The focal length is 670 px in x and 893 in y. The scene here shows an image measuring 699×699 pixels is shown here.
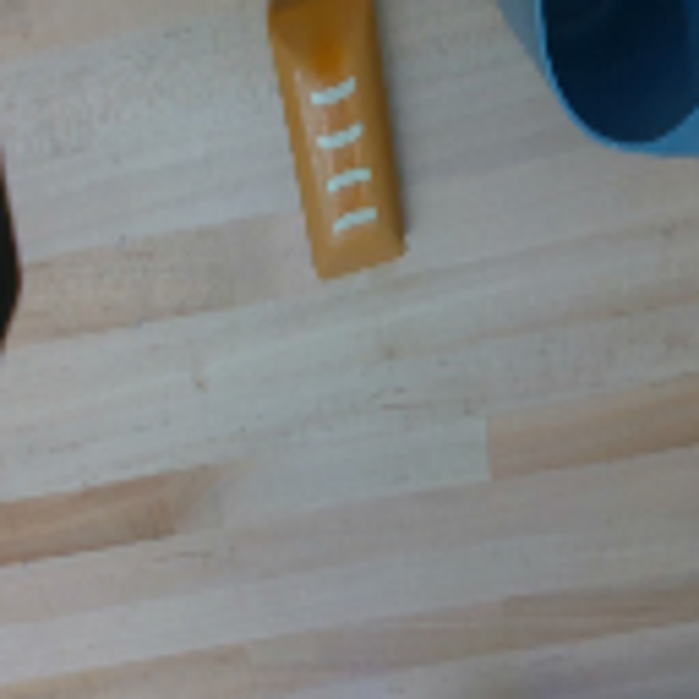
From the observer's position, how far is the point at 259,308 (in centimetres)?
37.0

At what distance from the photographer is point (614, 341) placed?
37.7 cm

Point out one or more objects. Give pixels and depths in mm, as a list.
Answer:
- small orange block (341, 139): 310 mm
- cup (636, 68): 268 mm

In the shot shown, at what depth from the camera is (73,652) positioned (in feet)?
1.512

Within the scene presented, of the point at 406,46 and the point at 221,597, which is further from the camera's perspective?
the point at 221,597

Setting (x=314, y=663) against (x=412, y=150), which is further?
(x=314, y=663)

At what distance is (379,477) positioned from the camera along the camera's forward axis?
1.349ft

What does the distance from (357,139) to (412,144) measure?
0.125ft

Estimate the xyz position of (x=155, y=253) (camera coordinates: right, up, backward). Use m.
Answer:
(-0.103, 0.037, -0.358)

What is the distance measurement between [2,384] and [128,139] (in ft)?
0.450

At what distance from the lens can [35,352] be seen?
14.91 inches

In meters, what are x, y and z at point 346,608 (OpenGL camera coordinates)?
(-0.002, -0.130, -0.449)

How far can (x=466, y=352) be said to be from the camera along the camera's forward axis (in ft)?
1.246

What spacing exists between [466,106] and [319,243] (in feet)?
0.287

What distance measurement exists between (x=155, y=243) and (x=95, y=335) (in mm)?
56

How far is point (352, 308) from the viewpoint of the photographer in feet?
1.214

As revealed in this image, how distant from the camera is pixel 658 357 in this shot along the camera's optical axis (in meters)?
0.381
